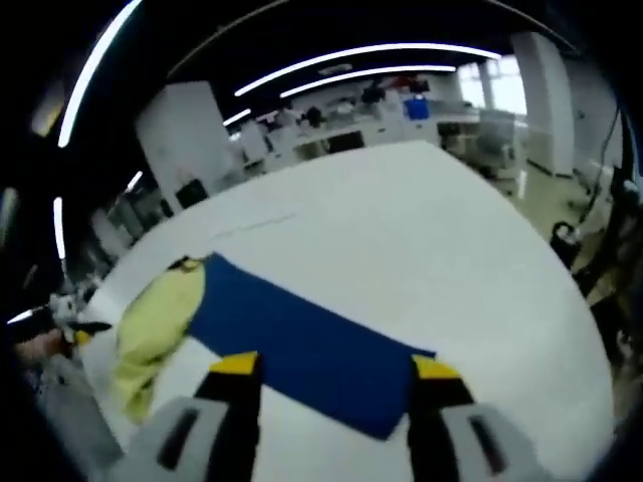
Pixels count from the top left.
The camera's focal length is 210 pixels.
Is the distance from the camera to the spot at (346, 308) greater than the distance to the spot at (352, 143)? (yes/no) no
Give me the depth of the spot at (286, 155). Give it in millimeters. A rough figure will do. Digits only. 2146
Is the spot at (396, 298) nearer to the camera than the spot at (476, 233), or the other way round? spot at (396, 298)
